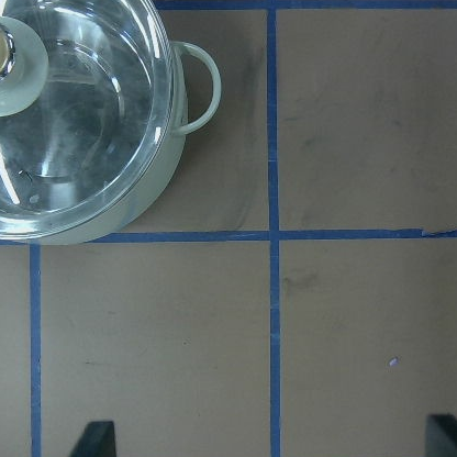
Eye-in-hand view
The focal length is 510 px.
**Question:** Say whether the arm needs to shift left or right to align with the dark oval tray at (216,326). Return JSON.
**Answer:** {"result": null}

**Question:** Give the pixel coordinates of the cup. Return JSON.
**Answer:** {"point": null}

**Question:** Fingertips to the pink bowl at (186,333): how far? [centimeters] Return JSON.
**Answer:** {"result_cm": null}

